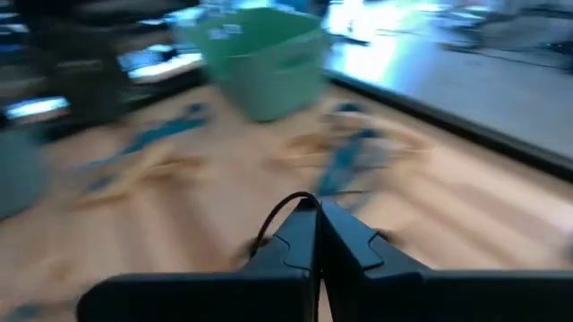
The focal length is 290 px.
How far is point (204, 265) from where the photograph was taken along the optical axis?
11.18 inches

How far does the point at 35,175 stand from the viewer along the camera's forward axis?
0.396 metres

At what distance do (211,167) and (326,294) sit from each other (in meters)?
0.235

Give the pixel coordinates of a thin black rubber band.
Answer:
[269, 222]

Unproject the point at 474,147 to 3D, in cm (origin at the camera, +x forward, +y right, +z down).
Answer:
(36.8, 23.2, -1.7)

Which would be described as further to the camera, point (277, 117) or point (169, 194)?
point (277, 117)

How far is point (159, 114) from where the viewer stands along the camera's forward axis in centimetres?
54.9

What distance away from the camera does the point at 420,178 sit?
33.8cm

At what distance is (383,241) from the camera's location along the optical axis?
0.071 m

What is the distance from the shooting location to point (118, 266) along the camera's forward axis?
0.294 meters

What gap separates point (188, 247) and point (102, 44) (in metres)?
0.202

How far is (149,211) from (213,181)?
0.084m

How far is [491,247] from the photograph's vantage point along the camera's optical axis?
0.859ft

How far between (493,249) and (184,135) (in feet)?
1.438

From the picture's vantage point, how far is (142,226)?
1.092ft

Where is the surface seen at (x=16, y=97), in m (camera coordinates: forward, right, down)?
(0.224, -0.214, -0.050)

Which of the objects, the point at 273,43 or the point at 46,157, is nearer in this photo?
the point at 46,157
